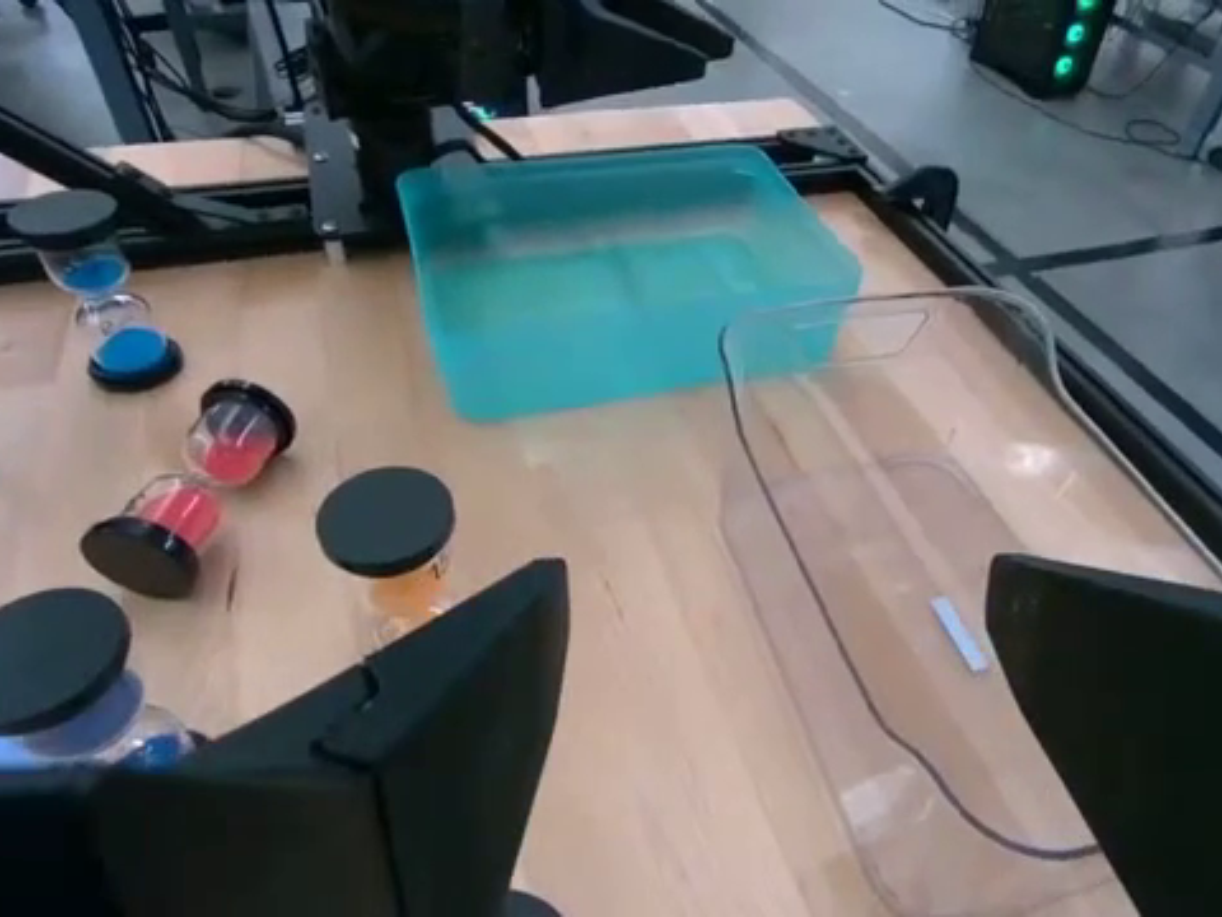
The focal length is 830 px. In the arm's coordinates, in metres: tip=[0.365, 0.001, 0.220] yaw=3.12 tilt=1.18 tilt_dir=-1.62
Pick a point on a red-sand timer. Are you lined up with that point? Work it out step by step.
Red-sand timer: pixel (146, 546)
Going straight down, the gripper lands: below the image
Error right in the image: about -0.237 m
Error up in the image: about 0.159 m
Image right, in the arm's axes = (cos(yaw), sin(yaw)) = (cos(3.12), sin(3.12)) = (-1.000, 0.022)
Image up, in the arm's axes = (-sin(yaw), cos(yaw)) = (-0.022, -1.000)
Move = error right * image right + error up * image up = -0.237 * (-1.000, 0.022) + 0.159 * (-0.022, -1.000) = (0.234, -0.164) m
New position = tip + move = (0.365, 0.001) + (0.234, -0.164) = (0.599, -0.163) m
Distance to move = sqrt(0.234^2 + (-0.164)^2) = 0.286 m
Lined up (within 0.02 m)? 0.286 >= 0.02, so no
